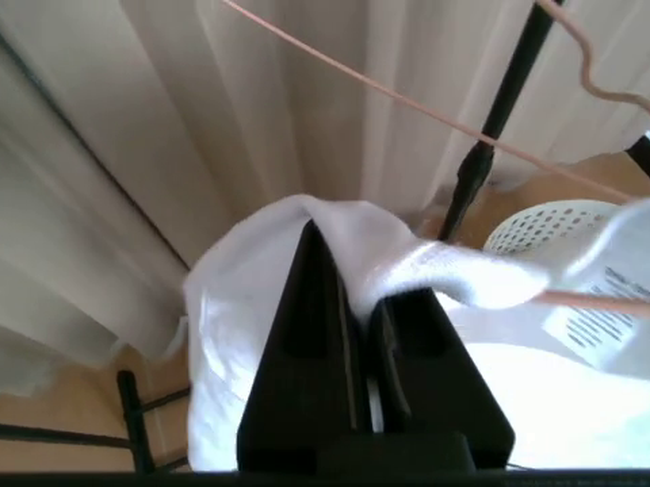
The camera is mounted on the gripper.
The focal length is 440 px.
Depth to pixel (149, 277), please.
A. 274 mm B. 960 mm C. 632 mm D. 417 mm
B
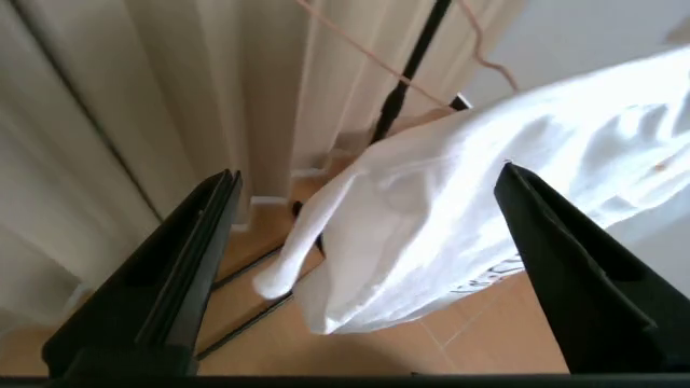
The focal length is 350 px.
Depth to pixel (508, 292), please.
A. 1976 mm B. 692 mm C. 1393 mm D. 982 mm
C
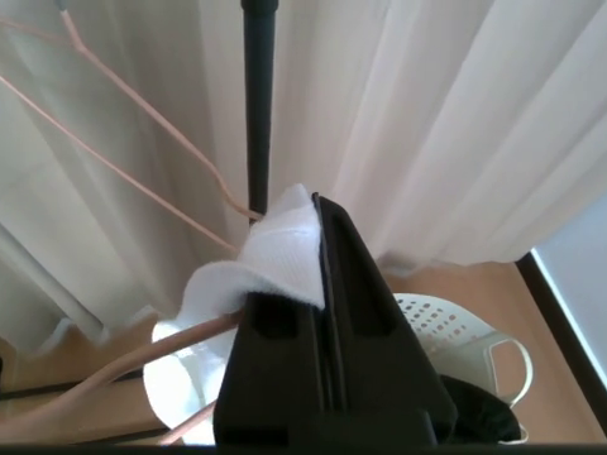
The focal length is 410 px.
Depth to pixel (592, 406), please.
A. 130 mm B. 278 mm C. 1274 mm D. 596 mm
C
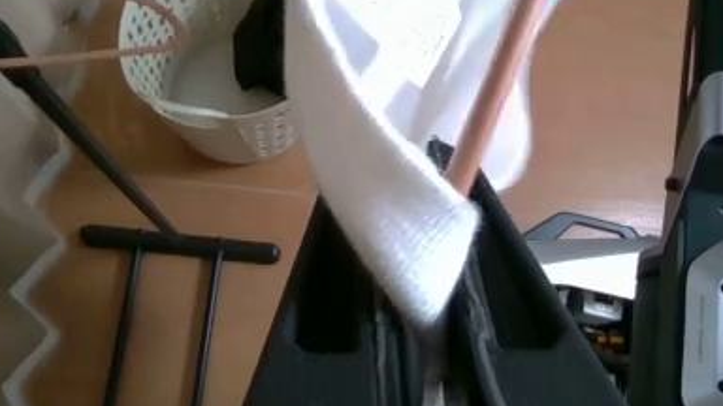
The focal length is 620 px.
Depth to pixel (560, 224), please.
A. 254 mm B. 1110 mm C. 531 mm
B
